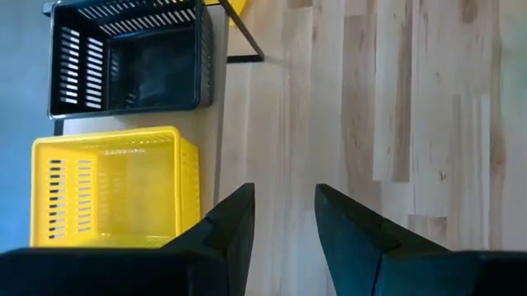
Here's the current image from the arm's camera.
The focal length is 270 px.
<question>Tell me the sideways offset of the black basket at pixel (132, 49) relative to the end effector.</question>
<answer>Left: 16.1cm</answer>
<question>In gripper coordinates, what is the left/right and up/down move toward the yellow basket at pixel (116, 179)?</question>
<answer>Left: 17.4cm, down: 7.4cm</answer>
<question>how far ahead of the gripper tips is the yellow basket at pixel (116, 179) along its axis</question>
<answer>Around 16.5cm</answer>
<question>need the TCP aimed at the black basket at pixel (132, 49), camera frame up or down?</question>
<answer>Up</answer>
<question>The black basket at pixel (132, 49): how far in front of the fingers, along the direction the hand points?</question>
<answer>Around 22.3cm</answer>
